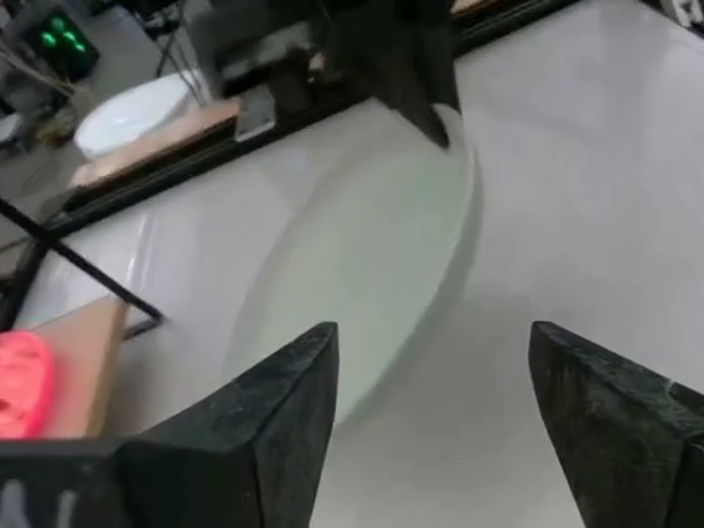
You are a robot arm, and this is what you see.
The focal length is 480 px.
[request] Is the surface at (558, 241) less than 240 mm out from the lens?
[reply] no
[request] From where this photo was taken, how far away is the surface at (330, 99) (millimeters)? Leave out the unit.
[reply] 523
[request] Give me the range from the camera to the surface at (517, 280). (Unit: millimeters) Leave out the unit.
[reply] 299
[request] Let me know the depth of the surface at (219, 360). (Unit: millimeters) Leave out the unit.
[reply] 370
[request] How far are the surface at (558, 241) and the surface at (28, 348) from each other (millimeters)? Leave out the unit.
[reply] 386
